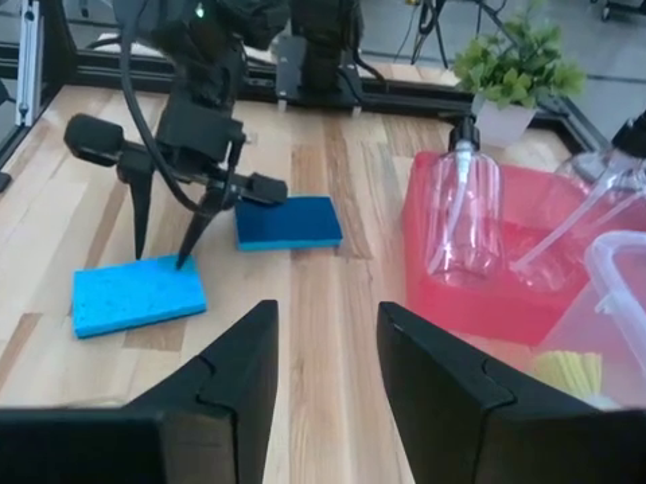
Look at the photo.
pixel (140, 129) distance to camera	303 mm.
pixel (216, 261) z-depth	411 mm.
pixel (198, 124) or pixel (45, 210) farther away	Pixel (45, 210).
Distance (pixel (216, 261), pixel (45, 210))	189 mm.
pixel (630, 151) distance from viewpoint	351 mm.
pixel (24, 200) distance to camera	428 mm.
